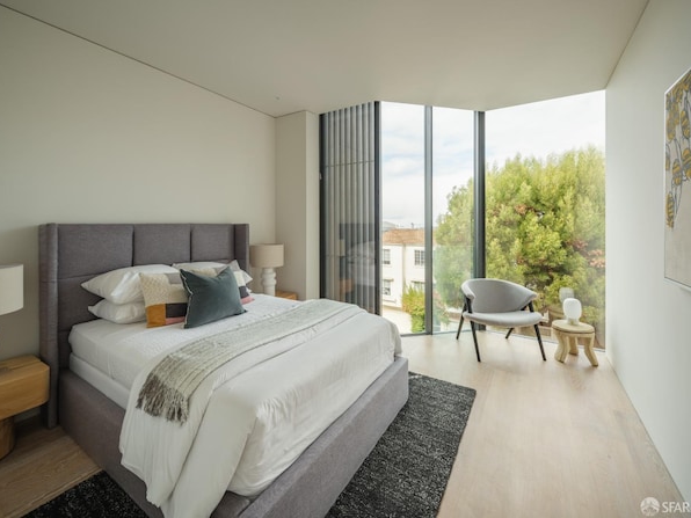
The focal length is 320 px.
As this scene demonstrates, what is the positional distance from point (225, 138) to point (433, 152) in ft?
7.82

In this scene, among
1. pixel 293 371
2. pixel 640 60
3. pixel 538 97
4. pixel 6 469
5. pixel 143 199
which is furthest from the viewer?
pixel 538 97

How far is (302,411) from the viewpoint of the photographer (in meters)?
1.41

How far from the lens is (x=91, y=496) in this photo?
1610mm

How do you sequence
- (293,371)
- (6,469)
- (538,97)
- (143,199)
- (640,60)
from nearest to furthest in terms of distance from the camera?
(293,371) → (6,469) → (640,60) → (143,199) → (538,97)

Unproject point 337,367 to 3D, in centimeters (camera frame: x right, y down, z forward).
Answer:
(-4, 56, 167)

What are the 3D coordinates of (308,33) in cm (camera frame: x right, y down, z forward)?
(-26, -164, 236)

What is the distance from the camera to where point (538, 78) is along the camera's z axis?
2976 mm

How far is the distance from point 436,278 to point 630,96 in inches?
93.6

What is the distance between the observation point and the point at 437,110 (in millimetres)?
3873

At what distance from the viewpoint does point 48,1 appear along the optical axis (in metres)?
2.04

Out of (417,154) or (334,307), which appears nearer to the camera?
(334,307)

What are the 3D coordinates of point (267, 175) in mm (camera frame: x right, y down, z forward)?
(-967, -1031, 4023)

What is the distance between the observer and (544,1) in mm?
1999

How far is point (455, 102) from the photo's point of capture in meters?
3.54

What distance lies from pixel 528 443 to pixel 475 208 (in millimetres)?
2701

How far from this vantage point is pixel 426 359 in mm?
3310

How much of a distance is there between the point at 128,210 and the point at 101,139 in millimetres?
561

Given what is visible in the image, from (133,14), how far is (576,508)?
12.5ft

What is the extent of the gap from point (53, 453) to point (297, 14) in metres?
3.12

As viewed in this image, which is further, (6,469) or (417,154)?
(417,154)

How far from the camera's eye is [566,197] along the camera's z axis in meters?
3.50
